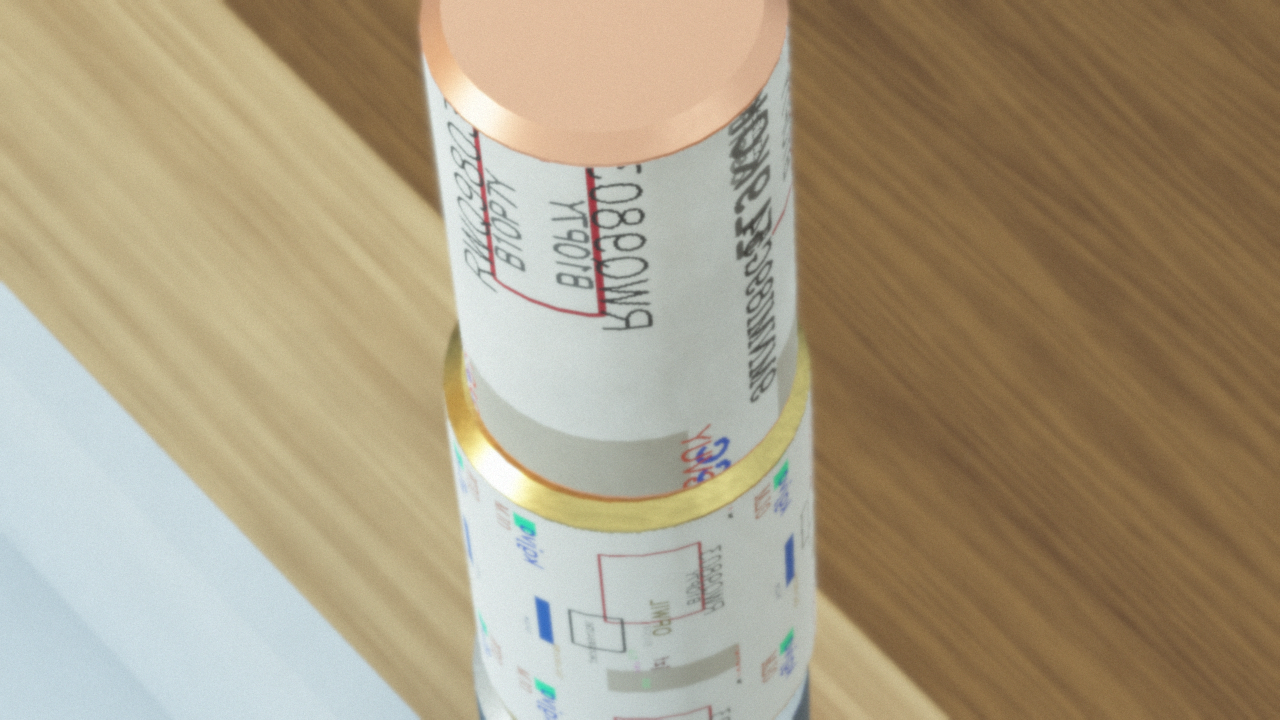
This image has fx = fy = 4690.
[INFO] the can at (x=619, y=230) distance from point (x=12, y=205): 0.47 m
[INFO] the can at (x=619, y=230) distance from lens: 0.84 m
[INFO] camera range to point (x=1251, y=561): 2.22 m
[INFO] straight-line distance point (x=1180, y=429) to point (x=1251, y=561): 0.08 m
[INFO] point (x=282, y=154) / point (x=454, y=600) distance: 0.15 m
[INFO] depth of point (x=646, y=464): 0.91 m
